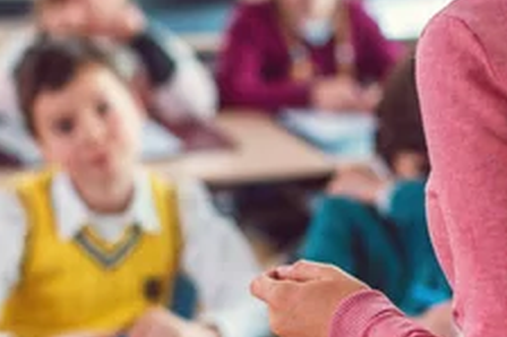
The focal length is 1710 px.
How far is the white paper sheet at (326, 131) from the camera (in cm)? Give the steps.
Endpoints: (278, 120), (374, 128)
Actual size ≈ 21.5 cm
Size in the image = sqrt((374 - 278)^2 + (128 - 120)^2) = 96 px
Depth = focal length * actual size / size in the image = 1710 * 21.5 / 96 = 383.0 cm
